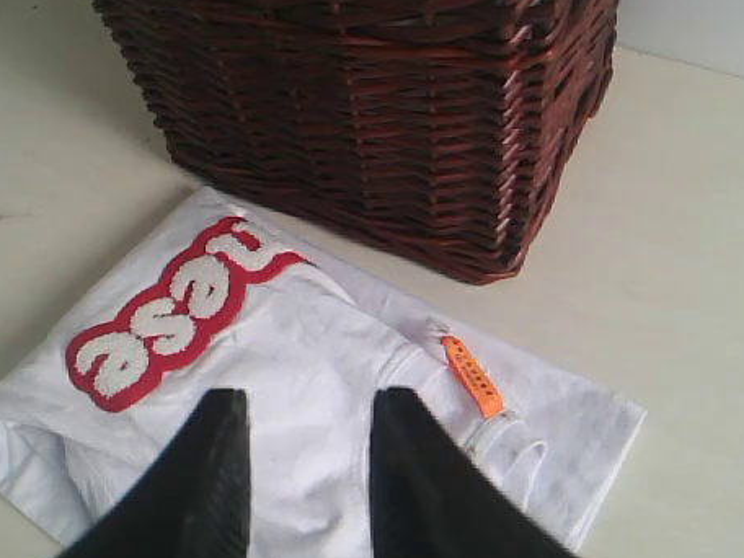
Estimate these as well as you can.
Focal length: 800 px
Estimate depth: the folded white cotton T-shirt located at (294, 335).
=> 50.9 cm or so.
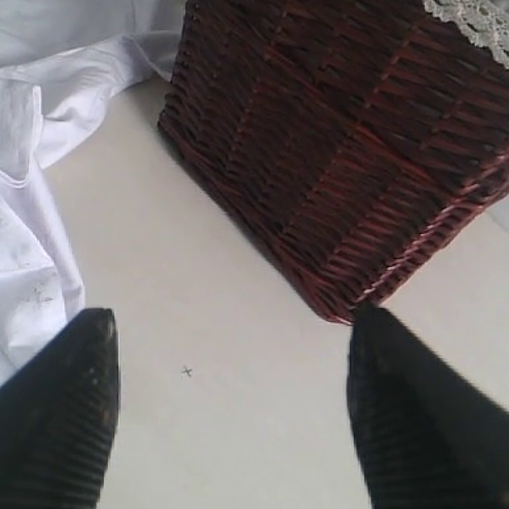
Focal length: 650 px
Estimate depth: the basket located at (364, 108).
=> 42.9 cm or so.
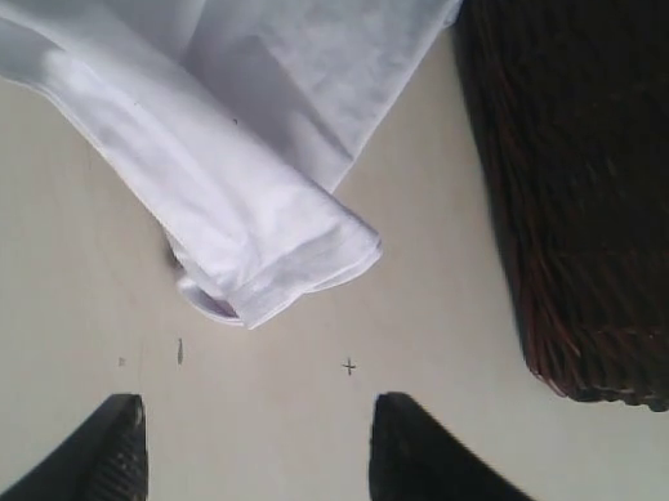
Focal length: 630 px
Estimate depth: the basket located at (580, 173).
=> 35.2 cm or so.
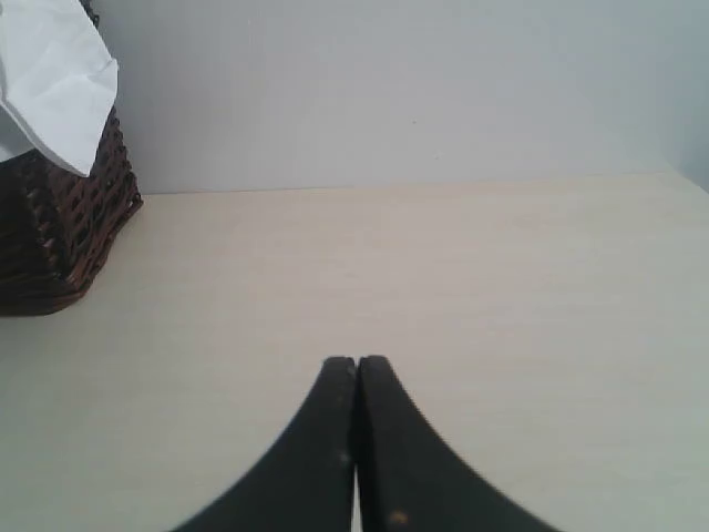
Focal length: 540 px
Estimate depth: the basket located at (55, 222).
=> 44.6 cm or so.
